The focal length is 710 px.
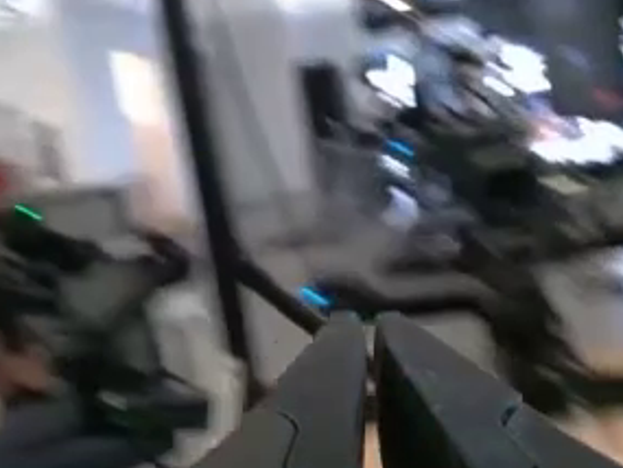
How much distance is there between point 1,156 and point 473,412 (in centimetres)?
615.4

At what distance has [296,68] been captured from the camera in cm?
594.4

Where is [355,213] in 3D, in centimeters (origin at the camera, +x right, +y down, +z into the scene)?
(36.6, -17.8, 599.1)

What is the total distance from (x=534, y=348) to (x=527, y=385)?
0.046 meters

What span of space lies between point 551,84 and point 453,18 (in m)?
4.329

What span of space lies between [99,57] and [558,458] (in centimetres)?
600.5

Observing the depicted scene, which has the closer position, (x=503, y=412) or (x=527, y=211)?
(x=503, y=412)

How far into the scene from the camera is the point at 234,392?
0.937 m

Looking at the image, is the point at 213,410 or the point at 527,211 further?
the point at 213,410

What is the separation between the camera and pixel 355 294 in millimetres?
1265

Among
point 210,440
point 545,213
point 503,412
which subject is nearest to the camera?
point 503,412

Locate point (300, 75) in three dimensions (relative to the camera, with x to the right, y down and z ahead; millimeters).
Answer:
(-95, -1337, 5949)

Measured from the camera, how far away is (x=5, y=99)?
5565 millimetres

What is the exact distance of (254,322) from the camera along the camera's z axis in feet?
3.114

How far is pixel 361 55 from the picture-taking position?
5.761 meters

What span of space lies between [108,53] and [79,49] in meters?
0.221

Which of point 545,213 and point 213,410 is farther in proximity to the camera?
point 213,410

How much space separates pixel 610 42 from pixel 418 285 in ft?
1.696

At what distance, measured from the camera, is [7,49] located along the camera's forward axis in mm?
5495

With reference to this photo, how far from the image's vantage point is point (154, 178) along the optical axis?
5971mm

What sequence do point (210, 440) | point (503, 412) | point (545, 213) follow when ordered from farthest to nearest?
point (210, 440) > point (545, 213) > point (503, 412)

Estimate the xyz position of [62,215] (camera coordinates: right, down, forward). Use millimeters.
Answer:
(-748, -56, 2116)

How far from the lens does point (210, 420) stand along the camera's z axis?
39.18 inches
